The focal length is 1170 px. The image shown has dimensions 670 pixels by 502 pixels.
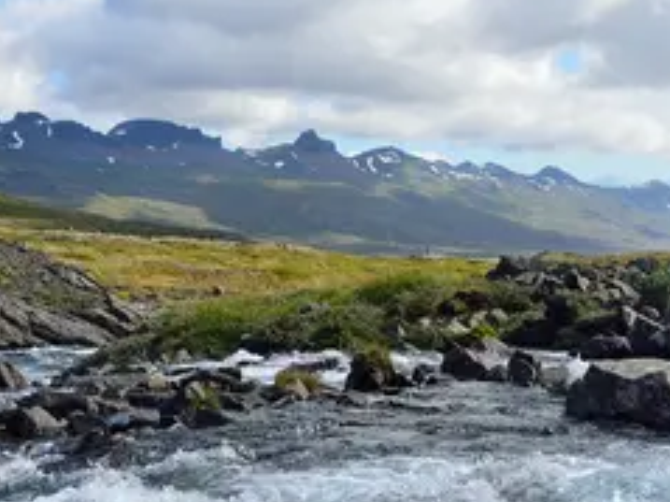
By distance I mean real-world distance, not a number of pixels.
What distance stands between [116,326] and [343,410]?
42.1 meters

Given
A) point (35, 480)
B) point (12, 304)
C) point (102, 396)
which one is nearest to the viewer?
point (35, 480)

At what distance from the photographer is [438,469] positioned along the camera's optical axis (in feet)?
80.2

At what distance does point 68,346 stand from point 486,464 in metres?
47.2

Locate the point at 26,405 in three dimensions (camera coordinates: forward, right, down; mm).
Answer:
(34627, -9298, 4650)

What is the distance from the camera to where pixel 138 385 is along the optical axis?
3879 cm

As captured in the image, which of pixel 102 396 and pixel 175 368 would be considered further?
pixel 175 368

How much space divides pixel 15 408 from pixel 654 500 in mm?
21758

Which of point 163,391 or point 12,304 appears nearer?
point 163,391

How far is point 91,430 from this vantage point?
104 ft

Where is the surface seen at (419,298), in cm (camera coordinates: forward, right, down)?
(5466, 388, 226)

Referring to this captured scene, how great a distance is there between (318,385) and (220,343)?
52.7 ft

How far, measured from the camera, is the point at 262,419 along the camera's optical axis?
1273 inches

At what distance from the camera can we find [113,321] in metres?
73.6

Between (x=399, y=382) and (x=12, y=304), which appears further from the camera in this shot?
(x=12, y=304)

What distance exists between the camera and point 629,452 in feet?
85.0

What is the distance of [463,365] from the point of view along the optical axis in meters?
39.9

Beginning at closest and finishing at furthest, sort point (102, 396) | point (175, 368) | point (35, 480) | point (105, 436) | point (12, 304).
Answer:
point (35, 480) < point (105, 436) < point (102, 396) < point (175, 368) < point (12, 304)

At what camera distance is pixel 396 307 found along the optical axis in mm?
54299

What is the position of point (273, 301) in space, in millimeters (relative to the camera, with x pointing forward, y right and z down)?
(57142, -3038, 2505)

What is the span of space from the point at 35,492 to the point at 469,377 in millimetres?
18393

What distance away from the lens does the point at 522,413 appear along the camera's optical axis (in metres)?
32.1

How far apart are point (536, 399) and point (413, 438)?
7084mm
